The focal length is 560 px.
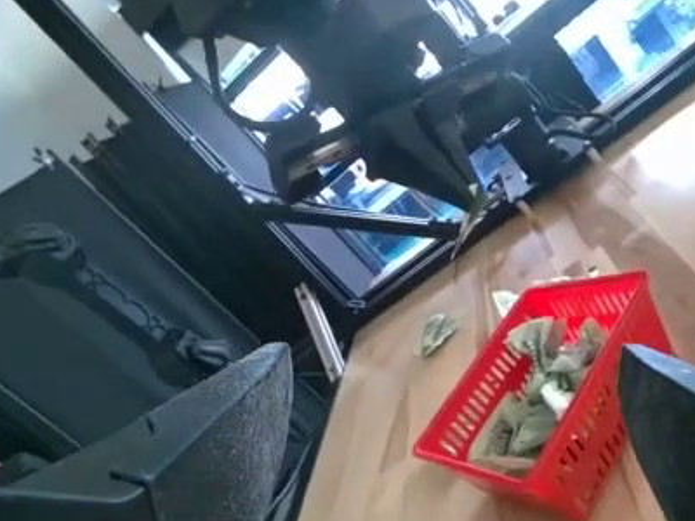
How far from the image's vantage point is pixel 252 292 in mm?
2594

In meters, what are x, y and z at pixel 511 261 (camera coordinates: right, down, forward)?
(0.185, 0.001, 0.622)

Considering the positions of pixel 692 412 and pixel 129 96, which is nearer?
pixel 692 412

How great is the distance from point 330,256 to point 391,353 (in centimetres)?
22.1

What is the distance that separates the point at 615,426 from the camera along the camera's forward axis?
30.0 cm

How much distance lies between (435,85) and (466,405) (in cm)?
21.2

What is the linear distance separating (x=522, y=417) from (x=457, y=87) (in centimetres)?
21.6

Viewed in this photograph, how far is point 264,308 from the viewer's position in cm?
261.6

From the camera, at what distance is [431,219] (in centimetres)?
75.4

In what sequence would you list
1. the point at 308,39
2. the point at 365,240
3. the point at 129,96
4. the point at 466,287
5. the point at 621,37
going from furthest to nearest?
the point at 621,37
the point at 365,240
the point at 129,96
the point at 466,287
the point at 308,39

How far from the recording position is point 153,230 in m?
2.551

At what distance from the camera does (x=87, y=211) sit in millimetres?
2400

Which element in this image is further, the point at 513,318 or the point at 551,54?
the point at 551,54

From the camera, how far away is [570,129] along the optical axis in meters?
0.700

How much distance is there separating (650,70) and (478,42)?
0.469 metres

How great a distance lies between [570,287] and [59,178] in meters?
2.411

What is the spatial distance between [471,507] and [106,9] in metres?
3.201

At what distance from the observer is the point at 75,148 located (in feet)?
9.039

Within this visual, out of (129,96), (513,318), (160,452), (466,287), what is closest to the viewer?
(160,452)

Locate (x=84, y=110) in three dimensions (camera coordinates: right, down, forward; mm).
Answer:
(-1283, -737, 2937)

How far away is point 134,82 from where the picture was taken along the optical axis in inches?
28.91

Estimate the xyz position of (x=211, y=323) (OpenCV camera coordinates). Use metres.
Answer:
(-0.582, 0.276, 2.530)
